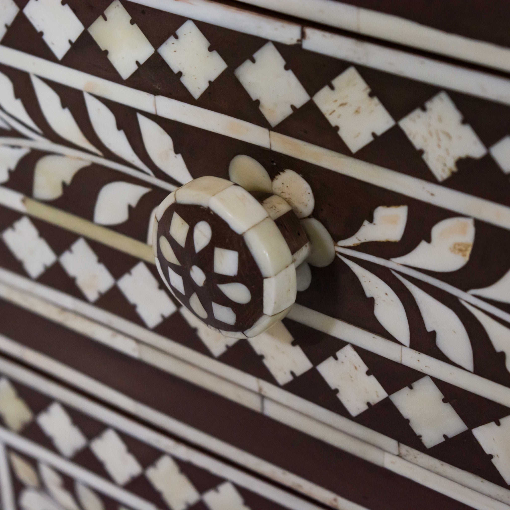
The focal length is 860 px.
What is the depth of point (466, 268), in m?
0.180
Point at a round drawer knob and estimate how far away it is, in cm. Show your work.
Location: (230, 253)
Edge pixels: (177, 190), (282, 317)
Apparent span = sqrt((282 - 177)**2 + (317 - 190)**2) = 165 px
Actual span ~ 3.6 cm
Distance from the camera = focal length * actual span / apparent span = 860 * 3.6 / 165 = 18.8 cm
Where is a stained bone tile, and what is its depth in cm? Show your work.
Location: (442, 135)
Edge pixels: (419, 108), (459, 158)
Apparent span = sqrt((459 - 419)**2 + (158 - 108)**2) = 64 px
Actual span ~ 1.3 cm
Distance from the camera = focal length * actual span / apparent span = 860 * 1.3 / 64 = 17.5 cm
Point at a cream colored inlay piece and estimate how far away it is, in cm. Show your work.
Location: (272, 84)
Edge pixels: (253, 54), (290, 113)
Apparent span = sqrt((290 - 253)**2 + (113 - 54)**2) = 70 px
Actual span ~ 1.5 cm
Distance from the camera = focal length * actual span / apparent span = 860 * 1.5 / 70 = 18.4 cm
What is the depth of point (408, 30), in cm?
16.4
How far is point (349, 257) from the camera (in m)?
0.196
